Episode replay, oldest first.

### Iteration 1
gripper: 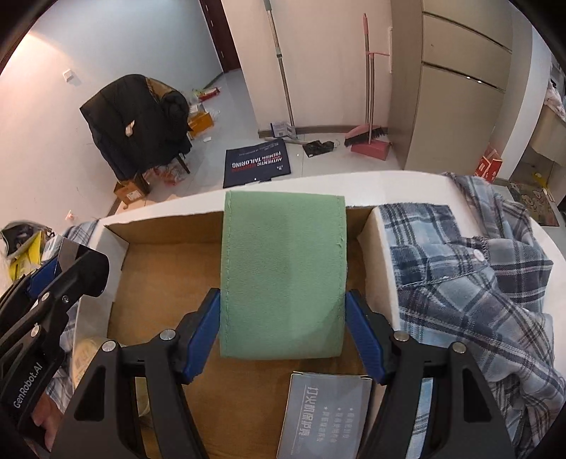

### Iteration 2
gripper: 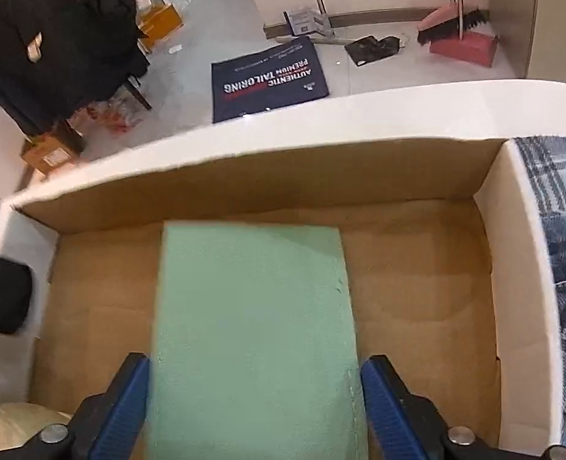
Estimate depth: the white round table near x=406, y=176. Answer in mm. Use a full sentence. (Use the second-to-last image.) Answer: Looking through the camera, the white round table near x=406, y=176 is about 196 mm away.
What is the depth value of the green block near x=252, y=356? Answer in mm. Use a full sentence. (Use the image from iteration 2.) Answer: From the lens, the green block near x=252, y=356 is about 119 mm away.
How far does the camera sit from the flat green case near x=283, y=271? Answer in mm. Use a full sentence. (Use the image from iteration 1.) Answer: Looking through the camera, the flat green case near x=283, y=271 is about 112 mm away.
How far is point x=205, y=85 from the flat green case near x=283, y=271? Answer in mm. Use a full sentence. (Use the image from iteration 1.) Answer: The vector from point x=205, y=85 to the flat green case near x=283, y=271 has a length of 3676 mm.
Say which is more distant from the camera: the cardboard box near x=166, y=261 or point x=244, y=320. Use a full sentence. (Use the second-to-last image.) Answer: Comparing point x=244, y=320 and the cardboard box near x=166, y=261, the more distant object is the cardboard box near x=166, y=261.
